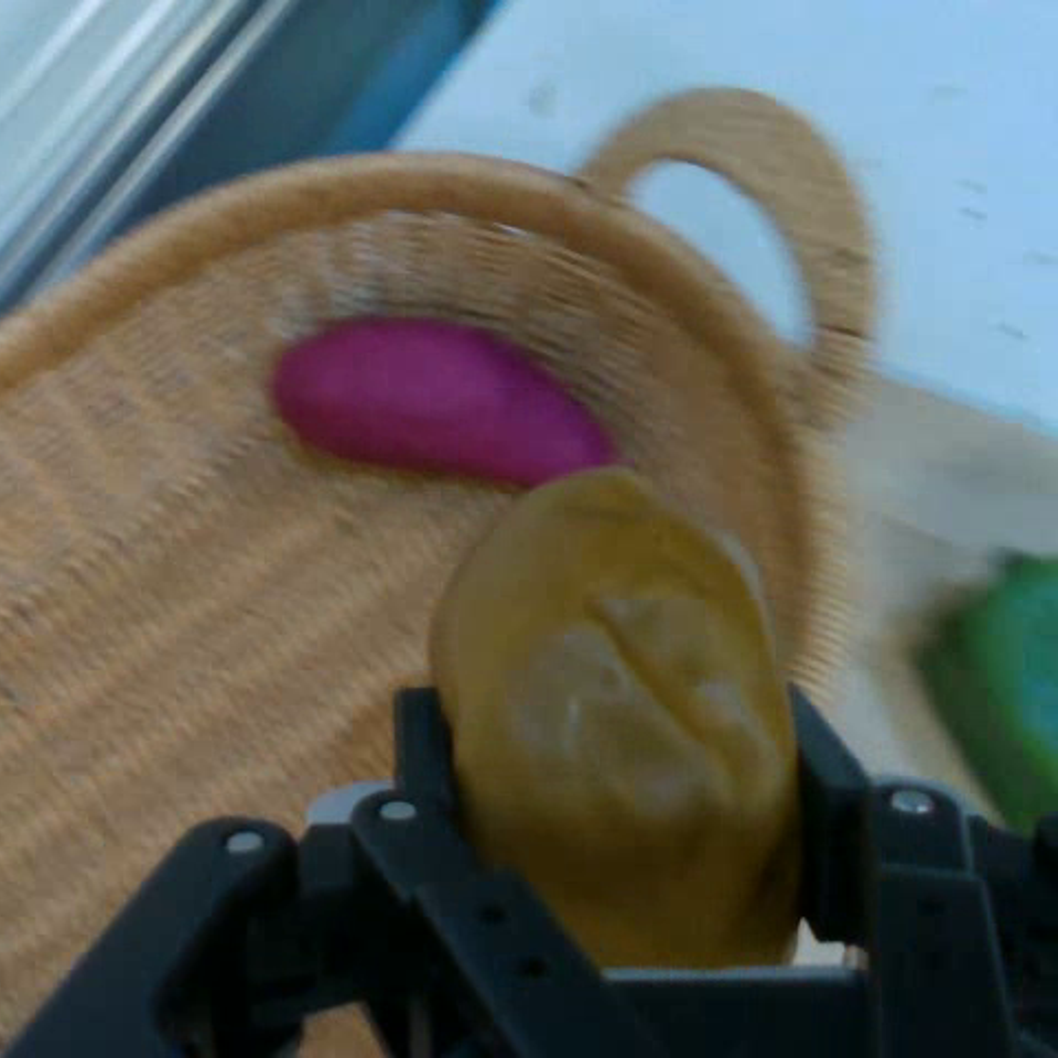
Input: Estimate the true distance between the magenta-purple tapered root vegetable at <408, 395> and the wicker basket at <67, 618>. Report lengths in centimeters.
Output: 14.0 cm
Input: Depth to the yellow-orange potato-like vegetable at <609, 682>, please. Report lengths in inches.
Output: 6.0 in
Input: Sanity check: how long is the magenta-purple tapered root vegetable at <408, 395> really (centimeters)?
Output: 9.9 cm
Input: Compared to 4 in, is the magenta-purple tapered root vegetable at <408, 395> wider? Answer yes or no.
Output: no
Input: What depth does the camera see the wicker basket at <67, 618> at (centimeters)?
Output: 44.7 cm
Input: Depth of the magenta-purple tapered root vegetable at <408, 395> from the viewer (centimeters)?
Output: 40.3 cm
